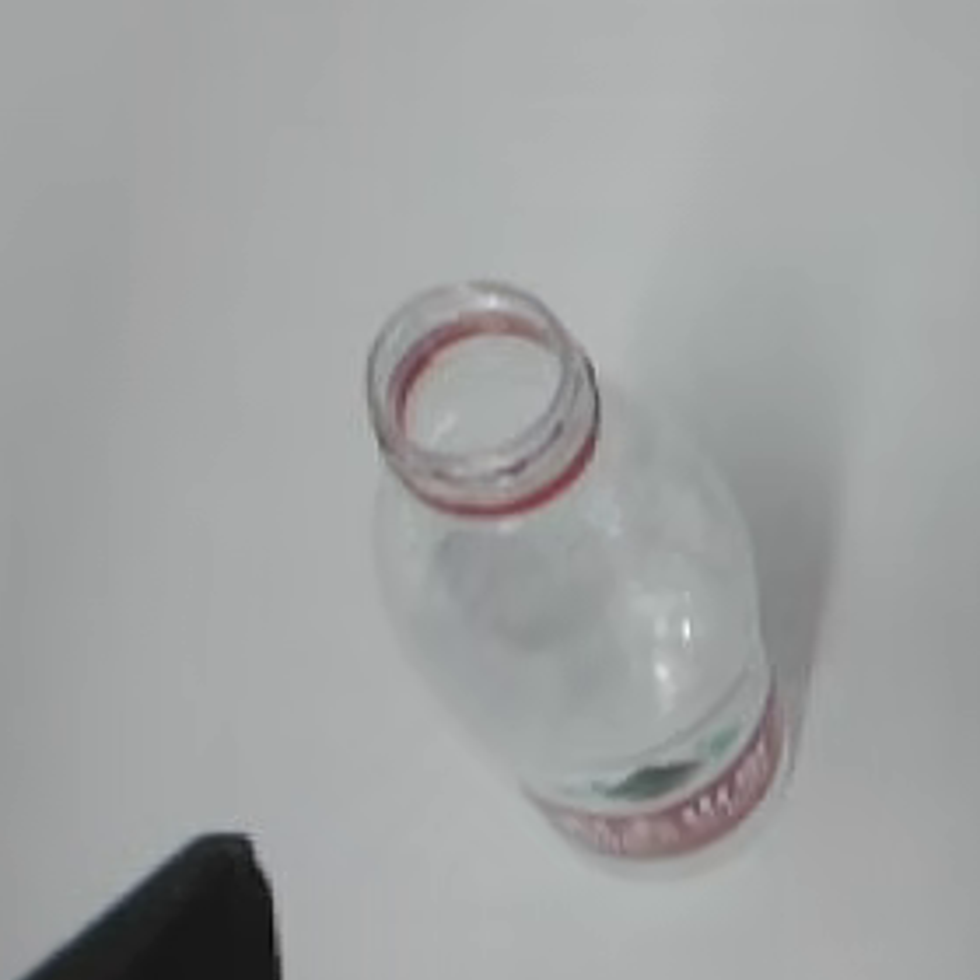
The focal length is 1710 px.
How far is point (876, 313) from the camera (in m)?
0.48
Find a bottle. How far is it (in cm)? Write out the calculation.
Location: (582, 596)
Edge pixels: (424, 677), (710, 463)
Size in pixels = sqrt((710 - 424)^2 + (677 - 463)^2) = 357 px
True size ≈ 6.4 cm
Distance = focal length * true size / size in pixels = 1710 * 6.4 / 357 = 30.7 cm
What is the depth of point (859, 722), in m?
0.44
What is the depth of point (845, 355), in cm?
47.5
